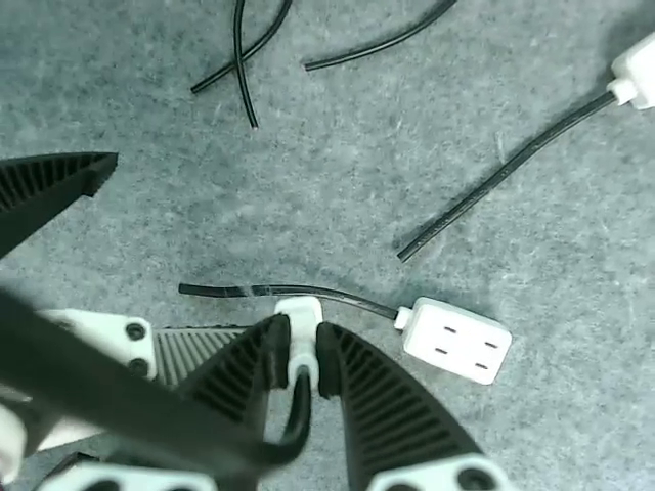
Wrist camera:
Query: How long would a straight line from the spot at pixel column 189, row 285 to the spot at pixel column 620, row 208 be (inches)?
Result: The distance is about 8.8in.
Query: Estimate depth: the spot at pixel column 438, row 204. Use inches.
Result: I'd say 9.3in.
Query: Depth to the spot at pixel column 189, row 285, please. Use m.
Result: Around 0.250m.
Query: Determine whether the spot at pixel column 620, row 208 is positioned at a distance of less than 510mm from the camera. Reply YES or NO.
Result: YES
